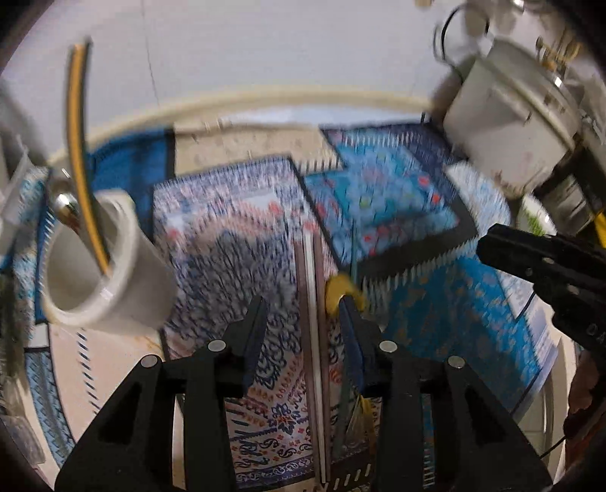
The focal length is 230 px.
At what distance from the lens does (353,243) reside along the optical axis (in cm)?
23.1

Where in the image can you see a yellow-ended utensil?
(341,293)

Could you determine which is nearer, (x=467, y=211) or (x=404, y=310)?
(x=404, y=310)

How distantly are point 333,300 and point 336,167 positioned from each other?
0.17 m

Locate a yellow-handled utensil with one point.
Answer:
[77,144]

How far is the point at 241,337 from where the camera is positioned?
0.08 meters

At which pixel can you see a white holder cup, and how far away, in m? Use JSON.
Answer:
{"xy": [142, 284], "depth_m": 0.119}

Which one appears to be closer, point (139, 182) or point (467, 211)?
point (139, 182)

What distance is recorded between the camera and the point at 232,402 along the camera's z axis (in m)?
0.15

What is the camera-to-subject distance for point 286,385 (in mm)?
162

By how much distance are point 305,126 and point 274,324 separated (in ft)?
0.89

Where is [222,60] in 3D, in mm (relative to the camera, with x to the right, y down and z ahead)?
(-105, -239, 218)

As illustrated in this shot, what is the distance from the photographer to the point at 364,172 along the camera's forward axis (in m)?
0.28

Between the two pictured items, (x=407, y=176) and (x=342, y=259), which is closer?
(x=342, y=259)

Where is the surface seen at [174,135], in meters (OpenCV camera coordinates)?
(-0.185, -0.156, 0.271)

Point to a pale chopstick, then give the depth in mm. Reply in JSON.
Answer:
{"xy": [313, 302], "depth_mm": 197}

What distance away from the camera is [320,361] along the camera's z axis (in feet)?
0.57

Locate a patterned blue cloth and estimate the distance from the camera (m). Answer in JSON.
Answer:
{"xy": [397, 211], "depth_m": 0.260}

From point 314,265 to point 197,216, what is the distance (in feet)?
0.42

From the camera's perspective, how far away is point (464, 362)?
59mm

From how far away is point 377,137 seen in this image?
0.33 meters

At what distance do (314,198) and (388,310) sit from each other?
0.14m
